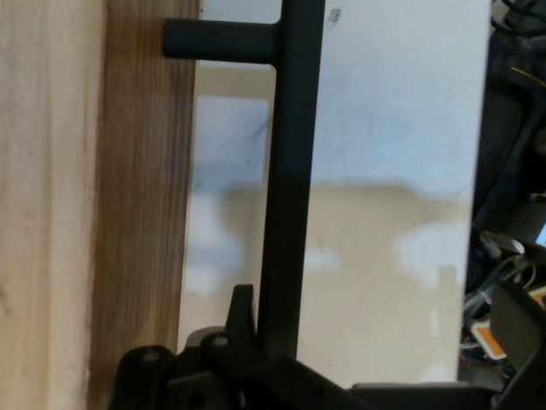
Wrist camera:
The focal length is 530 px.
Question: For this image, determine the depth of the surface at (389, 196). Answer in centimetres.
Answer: approximately 25.1 centimetres

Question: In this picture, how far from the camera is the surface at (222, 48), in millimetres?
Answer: approximately 151 millimetres

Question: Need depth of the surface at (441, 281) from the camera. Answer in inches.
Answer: approximately 9.9 inches

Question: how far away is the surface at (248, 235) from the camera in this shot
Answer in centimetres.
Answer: approximately 25.8 centimetres

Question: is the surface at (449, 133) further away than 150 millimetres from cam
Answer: yes

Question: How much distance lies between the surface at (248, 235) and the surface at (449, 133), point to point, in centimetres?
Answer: approximately 10.6 centimetres

